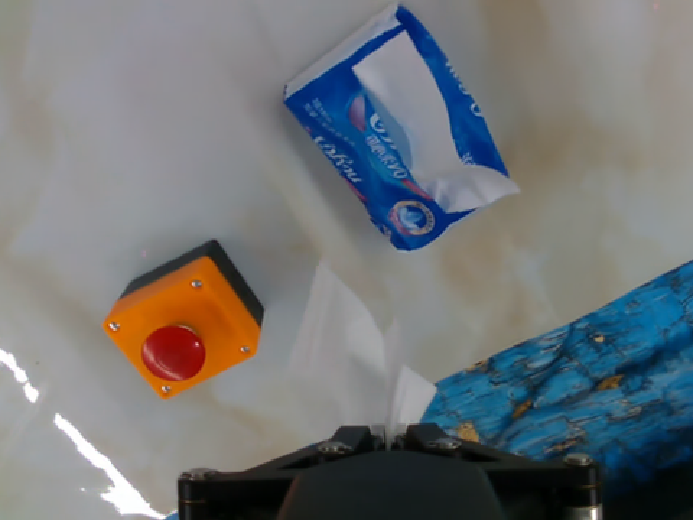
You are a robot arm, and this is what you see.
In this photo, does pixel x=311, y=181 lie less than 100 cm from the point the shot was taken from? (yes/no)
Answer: yes
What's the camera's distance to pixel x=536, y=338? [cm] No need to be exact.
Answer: Looks like 53 cm.
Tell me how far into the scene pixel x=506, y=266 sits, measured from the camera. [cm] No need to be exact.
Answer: The camera is 51 cm from pixel x=506, y=266.
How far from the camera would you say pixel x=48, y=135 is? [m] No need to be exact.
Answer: Looks like 0.46 m.
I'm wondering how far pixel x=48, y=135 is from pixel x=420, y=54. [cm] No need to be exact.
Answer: ~26 cm
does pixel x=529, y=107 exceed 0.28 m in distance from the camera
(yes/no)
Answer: yes
